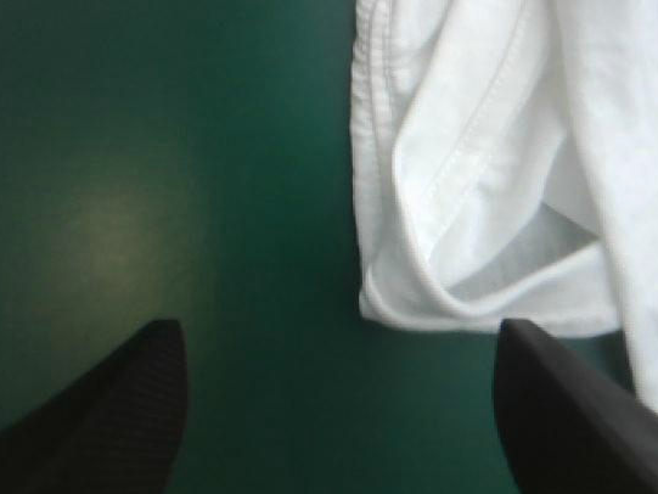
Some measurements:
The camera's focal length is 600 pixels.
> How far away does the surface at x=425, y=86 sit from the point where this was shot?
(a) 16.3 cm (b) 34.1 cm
a
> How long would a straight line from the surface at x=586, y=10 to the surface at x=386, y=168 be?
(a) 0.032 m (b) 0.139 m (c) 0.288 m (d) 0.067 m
d
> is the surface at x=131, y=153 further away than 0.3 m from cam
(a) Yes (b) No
b
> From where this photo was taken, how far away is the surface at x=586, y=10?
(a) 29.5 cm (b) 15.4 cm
b
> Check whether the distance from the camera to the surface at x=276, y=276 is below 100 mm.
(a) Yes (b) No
b
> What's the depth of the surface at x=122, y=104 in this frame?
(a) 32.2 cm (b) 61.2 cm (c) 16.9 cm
c
